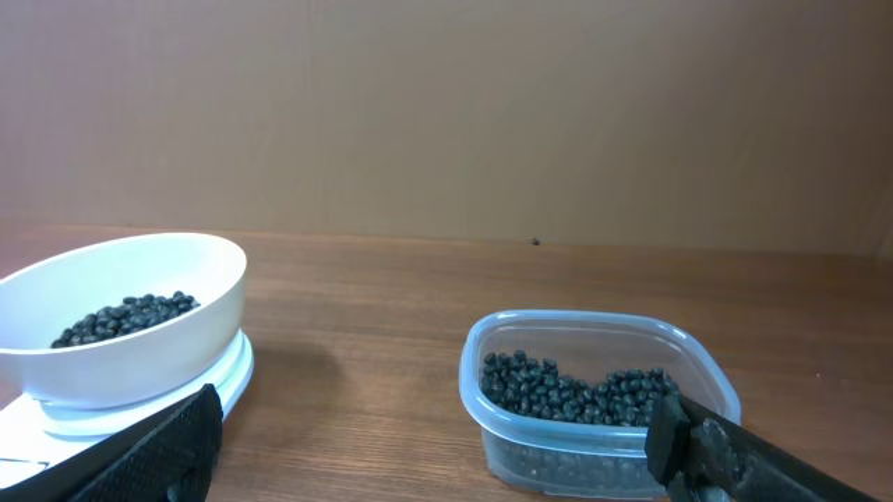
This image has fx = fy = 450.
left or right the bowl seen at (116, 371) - Left
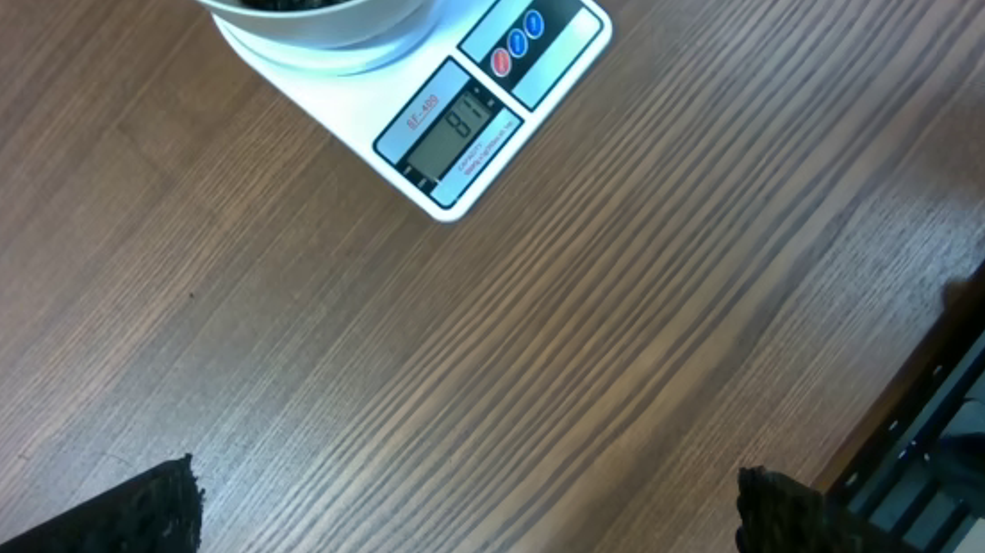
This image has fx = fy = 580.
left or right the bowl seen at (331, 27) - Left
